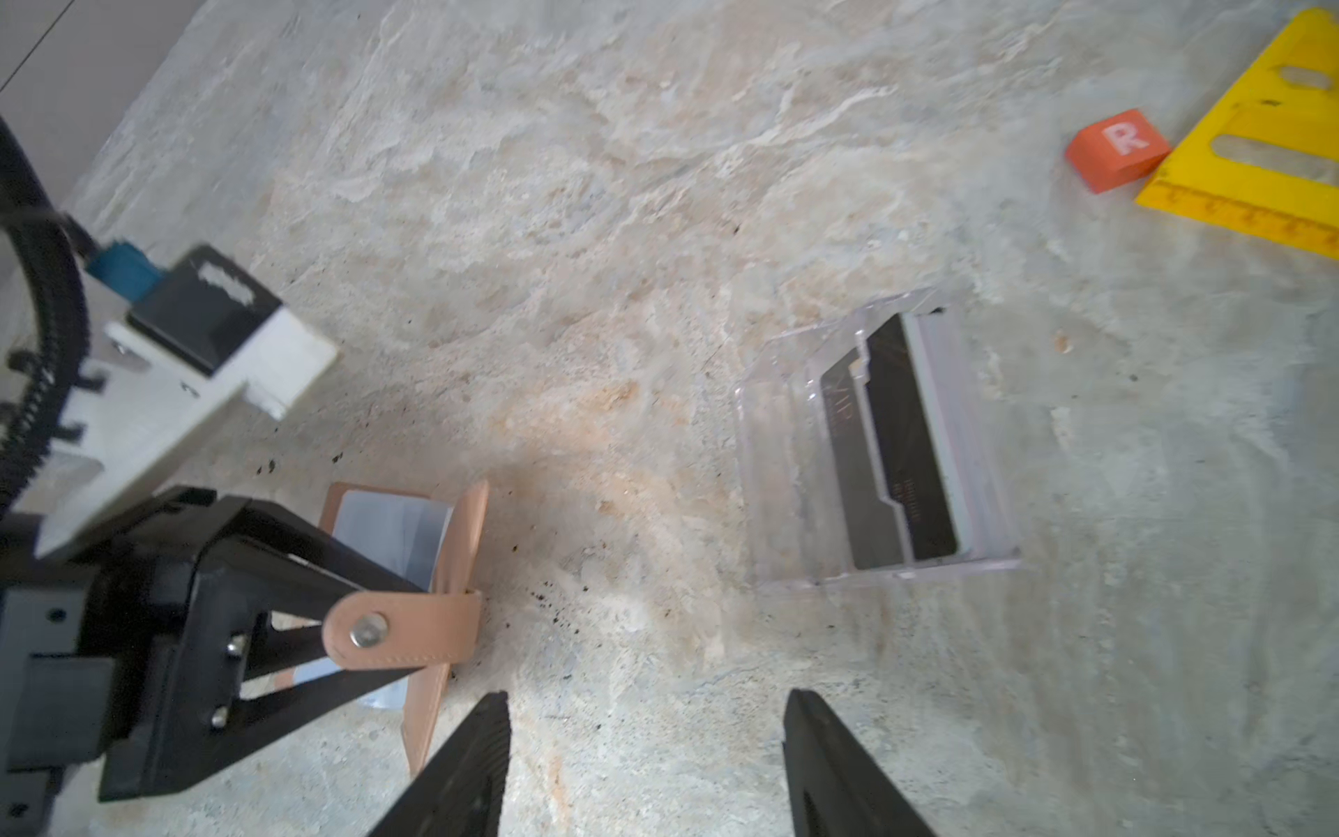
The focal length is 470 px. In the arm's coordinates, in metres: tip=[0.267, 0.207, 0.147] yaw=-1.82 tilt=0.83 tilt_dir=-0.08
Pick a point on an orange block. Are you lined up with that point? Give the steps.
Orange block: pixel (1117, 148)
Spot straight below the gripper: (706, 665)
Error right in the picture ≈ 0.225 m
Error up in the picture ≈ 0.237 m
Picture right, in the arm's axes = (cos(yaw), sin(yaw)) = (cos(-1.82), sin(-1.82)) = (-0.247, -0.969)
Picture up, in the arm's axes = (-sin(yaw), cos(yaw)) = (0.969, -0.247)
Move = error right * picture right + error up * picture up = 0.225 * (-0.247, -0.969) + 0.237 * (0.969, -0.247) = (0.174, -0.277) m
Goal = tip + move = (0.267, 0.207) + (0.174, -0.277) = (0.441, -0.070) m
Length of the move = sqrt(0.174^2 + (-0.277)^2) = 0.327 m
Lined up (within 0.02 m)? 0.327 >= 0.02, so no
